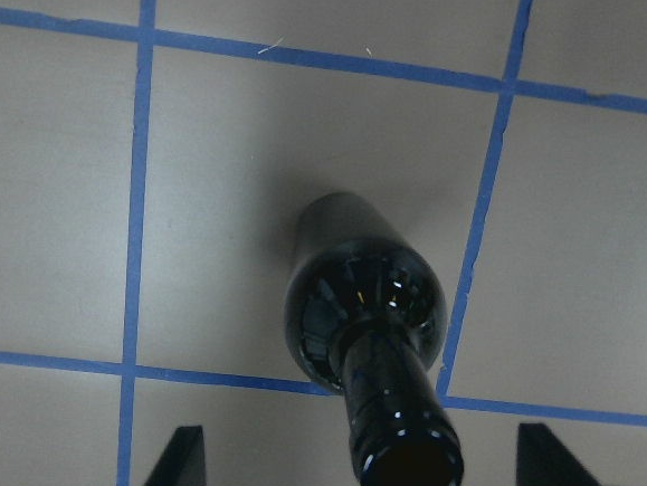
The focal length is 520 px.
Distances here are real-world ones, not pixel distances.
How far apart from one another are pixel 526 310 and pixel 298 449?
210 millimetres

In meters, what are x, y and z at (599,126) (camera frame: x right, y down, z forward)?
(0.191, -0.080, 0.360)

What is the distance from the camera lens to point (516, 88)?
1.152 feet

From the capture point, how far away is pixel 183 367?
0.392 metres

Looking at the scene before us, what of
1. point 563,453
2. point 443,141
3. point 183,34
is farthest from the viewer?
point 443,141

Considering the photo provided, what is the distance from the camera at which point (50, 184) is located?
354 millimetres

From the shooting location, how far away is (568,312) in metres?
0.393

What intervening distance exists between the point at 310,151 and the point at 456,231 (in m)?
0.120

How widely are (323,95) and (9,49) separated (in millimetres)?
205

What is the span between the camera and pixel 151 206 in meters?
0.360

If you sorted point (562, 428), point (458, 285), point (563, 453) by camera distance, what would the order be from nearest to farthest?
point (563, 453) → point (458, 285) → point (562, 428)

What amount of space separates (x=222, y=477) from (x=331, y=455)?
3.55 inches

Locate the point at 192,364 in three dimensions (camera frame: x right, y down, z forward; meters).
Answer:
(-0.099, 0.093, 0.391)

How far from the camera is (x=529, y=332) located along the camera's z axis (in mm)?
396

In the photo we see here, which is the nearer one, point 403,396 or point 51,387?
point 403,396

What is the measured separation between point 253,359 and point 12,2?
0.945 ft

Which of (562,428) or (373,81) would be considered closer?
(373,81)

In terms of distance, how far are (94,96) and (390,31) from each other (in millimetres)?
199

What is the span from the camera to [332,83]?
34.5 centimetres

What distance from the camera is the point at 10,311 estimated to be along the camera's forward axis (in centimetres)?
37.5

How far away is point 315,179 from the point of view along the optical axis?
360mm

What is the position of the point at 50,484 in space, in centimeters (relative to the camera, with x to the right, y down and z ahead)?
(-22.0, 19.5, 41.2)

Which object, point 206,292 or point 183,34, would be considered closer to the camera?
point 183,34
